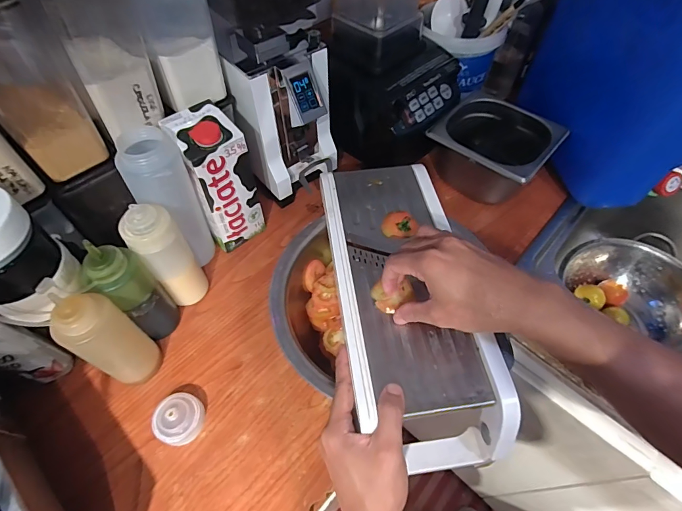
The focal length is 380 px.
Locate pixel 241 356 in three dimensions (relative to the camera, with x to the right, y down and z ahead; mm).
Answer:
(-132, 134, 509)

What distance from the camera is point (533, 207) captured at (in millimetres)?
651

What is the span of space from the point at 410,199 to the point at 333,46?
0.315m

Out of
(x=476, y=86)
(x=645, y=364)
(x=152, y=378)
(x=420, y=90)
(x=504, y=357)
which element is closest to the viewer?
(x=645, y=364)

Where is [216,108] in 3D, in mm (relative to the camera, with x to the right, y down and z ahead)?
(-159, -187, 488)

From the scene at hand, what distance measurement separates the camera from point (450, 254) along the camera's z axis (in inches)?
12.60

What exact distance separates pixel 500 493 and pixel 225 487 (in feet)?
2.736

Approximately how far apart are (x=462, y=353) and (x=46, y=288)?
0.393m

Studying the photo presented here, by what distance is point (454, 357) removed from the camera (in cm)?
36.5

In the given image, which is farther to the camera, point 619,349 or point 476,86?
point 476,86

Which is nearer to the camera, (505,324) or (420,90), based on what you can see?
(505,324)

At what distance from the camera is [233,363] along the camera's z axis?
502 millimetres

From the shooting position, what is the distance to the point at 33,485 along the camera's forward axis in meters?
0.354

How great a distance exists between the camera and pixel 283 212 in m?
0.653

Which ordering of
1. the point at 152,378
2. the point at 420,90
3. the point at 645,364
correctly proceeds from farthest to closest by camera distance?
1. the point at 420,90
2. the point at 152,378
3. the point at 645,364

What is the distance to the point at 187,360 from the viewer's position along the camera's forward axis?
505 mm

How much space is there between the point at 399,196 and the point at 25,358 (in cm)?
47.4

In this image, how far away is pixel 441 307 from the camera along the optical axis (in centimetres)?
32.7

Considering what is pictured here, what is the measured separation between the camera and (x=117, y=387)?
484 mm

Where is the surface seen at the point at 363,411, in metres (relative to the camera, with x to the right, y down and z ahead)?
(0.019, 0.135, 0.331)

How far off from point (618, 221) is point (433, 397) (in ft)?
2.383

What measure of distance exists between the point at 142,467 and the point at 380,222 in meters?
0.394

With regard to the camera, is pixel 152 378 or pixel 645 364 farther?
pixel 152 378
